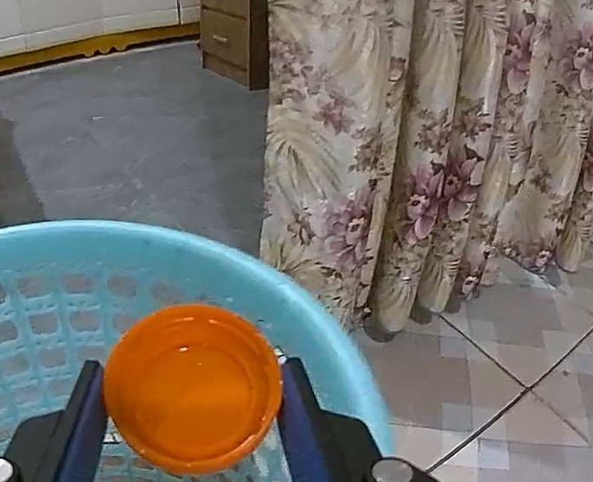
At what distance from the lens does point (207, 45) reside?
210.9cm

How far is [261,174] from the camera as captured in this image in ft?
4.587

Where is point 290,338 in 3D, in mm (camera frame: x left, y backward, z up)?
(2, -208, -38)

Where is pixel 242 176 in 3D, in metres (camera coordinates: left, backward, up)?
(0.140, -1.385, 0.169)

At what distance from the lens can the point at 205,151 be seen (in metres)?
1.495

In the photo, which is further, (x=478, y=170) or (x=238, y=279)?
(x=478, y=170)

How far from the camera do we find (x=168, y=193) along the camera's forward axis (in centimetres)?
128.9

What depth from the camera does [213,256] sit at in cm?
23.0

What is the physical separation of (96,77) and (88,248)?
6.811 feet

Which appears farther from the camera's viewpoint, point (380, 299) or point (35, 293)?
point (380, 299)

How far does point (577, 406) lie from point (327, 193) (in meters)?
0.599

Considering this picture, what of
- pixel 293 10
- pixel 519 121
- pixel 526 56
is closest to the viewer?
pixel 293 10

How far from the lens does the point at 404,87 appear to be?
615 mm

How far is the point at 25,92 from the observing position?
1.899 metres

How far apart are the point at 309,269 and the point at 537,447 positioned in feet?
1.541

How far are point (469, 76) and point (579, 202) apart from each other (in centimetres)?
43.6

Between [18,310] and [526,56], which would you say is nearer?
[18,310]

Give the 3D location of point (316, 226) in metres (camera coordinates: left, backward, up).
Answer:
(-0.026, -0.670, 0.018)

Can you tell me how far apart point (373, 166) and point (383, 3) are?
19.3 centimetres

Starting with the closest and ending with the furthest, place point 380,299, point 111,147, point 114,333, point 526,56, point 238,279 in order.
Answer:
1. point 238,279
2. point 114,333
3. point 526,56
4. point 380,299
5. point 111,147

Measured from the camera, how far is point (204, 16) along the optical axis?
2.043m

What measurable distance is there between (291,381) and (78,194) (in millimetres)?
1279

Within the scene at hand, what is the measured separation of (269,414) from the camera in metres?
0.115
